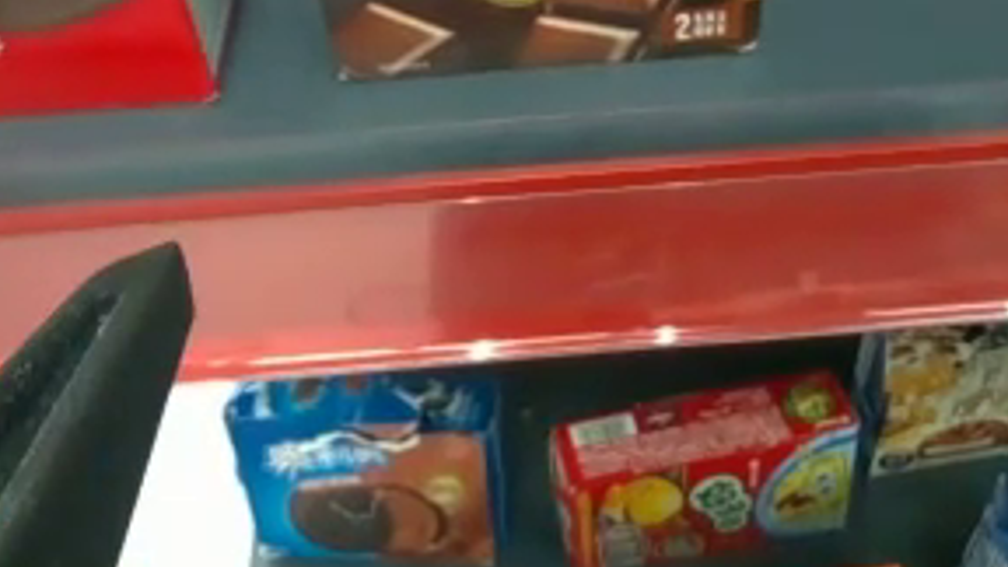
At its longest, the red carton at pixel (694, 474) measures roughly 14.1 cm.
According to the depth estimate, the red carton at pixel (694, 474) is 52.2 cm from the camera.
